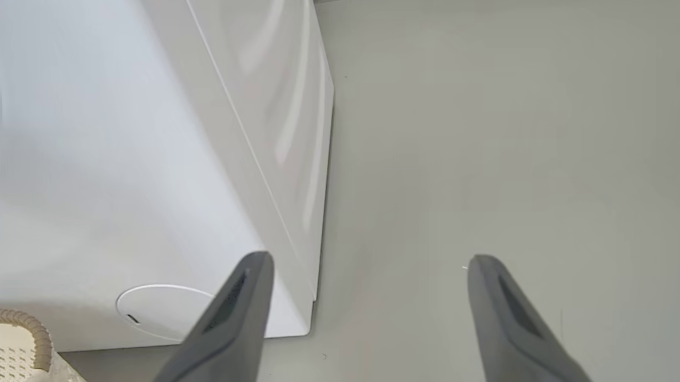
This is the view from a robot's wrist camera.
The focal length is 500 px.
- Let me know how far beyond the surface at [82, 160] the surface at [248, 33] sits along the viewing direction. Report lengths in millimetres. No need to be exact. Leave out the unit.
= 64
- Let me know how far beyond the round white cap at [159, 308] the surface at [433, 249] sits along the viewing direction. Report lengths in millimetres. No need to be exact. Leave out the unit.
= 75
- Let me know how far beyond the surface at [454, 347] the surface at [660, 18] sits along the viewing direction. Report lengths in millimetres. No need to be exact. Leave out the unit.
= 239
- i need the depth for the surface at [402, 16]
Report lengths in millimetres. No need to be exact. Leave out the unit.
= 830
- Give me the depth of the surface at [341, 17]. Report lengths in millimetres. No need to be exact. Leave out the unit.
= 871
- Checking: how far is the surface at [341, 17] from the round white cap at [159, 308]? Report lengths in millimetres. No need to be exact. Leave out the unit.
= 614
